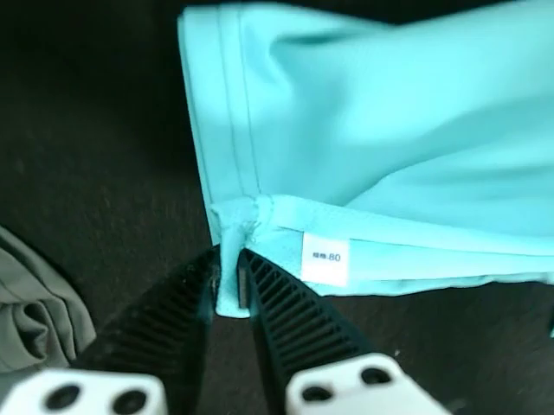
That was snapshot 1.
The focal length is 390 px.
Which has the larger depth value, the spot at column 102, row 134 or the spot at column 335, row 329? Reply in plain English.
The spot at column 102, row 134 is farther.
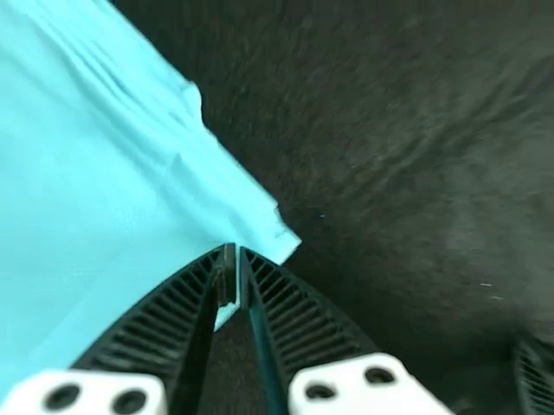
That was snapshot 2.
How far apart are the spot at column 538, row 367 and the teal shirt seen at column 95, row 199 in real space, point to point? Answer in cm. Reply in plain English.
Best guess: 19.6 centimeters.
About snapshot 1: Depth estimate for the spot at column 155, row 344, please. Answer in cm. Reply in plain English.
Around 8.7 centimeters.
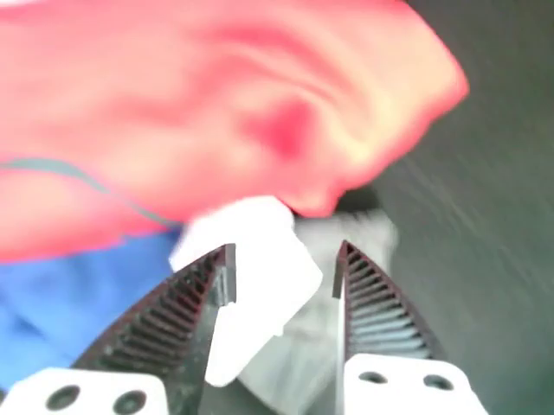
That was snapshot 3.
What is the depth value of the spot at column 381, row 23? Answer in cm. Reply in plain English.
19.7 centimeters or so.
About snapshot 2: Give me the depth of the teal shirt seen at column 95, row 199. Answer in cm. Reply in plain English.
I'd say 16.9 centimeters.
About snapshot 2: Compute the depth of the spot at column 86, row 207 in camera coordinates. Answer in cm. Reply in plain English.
I'd estimate 16.9 centimeters.
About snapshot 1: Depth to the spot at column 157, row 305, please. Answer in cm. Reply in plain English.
9.8 centimeters.
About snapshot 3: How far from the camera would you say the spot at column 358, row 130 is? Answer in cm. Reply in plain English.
Roughly 20.6 centimeters from the viewpoint.
